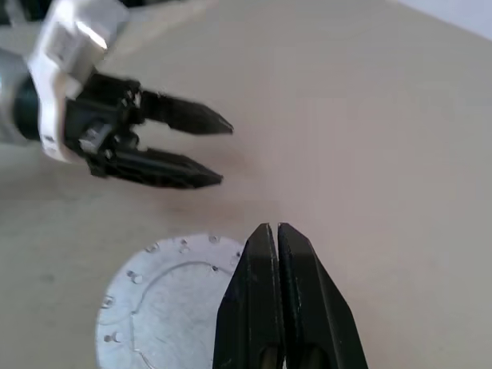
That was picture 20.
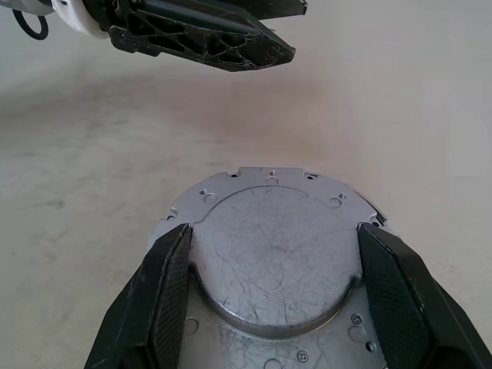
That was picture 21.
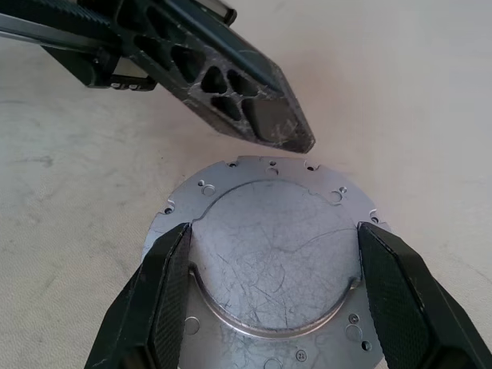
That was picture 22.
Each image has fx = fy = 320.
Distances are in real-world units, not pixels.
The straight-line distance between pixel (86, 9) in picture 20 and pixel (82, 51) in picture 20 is 20 millimetres.
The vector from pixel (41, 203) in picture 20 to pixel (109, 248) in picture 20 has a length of 75 millimetres.
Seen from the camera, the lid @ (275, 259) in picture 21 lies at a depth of 94 millimetres.
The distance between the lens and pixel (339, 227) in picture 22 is 106 millimetres.
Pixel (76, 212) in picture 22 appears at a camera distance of 153 millimetres.
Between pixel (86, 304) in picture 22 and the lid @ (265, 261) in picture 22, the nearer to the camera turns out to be the lid @ (265, 261) in picture 22.
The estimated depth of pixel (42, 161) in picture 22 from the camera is 171 millimetres.
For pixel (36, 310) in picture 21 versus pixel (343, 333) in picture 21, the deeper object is pixel (36, 310) in picture 21.
